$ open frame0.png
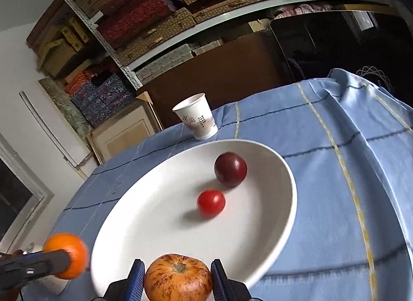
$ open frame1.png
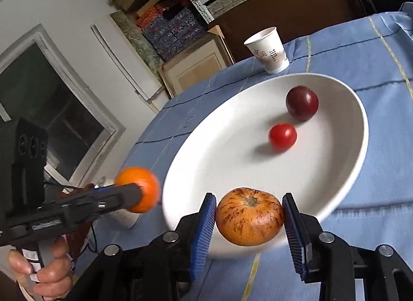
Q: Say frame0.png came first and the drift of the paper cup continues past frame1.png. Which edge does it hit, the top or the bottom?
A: the top
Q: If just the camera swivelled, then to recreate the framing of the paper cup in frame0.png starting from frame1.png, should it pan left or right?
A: right
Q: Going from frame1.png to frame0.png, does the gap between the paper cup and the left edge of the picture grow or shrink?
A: shrink
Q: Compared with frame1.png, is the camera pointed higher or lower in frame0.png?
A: higher
